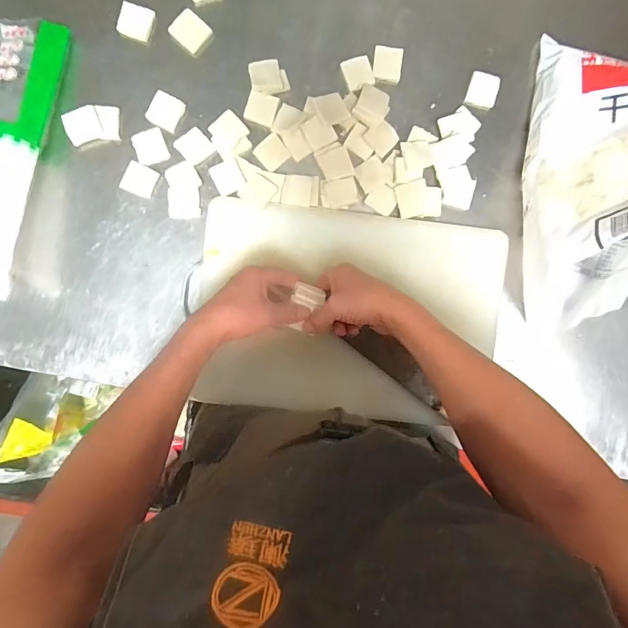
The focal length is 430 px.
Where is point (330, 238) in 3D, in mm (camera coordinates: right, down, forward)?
(23, -107, 610)

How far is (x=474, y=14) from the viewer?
2.057 feet

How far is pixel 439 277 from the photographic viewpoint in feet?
2.100

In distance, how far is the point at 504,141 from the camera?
2.113ft

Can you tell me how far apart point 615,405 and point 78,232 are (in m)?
0.859

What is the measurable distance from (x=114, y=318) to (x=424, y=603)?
56.4cm

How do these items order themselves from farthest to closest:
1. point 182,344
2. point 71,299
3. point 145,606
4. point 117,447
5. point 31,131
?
point 71,299 > point 31,131 > point 182,344 > point 117,447 > point 145,606

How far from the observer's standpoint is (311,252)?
611 millimetres

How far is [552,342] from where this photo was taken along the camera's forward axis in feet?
2.119

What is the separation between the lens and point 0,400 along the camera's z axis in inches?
34.93

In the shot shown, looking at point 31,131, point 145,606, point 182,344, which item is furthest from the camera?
point 31,131

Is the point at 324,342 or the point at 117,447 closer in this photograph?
the point at 117,447

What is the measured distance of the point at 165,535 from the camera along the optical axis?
0.852 feet

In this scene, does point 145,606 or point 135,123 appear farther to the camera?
point 135,123

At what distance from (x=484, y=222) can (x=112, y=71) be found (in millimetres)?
579

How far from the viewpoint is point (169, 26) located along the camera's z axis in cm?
60.6

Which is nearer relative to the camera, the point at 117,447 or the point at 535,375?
the point at 117,447

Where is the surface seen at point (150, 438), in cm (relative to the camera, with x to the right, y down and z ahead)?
(-15.1, 11.5, 39.7)

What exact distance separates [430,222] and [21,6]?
66.4 cm

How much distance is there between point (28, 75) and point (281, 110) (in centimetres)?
33.7

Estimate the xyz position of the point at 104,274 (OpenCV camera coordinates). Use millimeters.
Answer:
(-310, -58, 635)

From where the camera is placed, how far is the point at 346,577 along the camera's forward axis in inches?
9.28

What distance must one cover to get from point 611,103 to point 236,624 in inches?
27.08
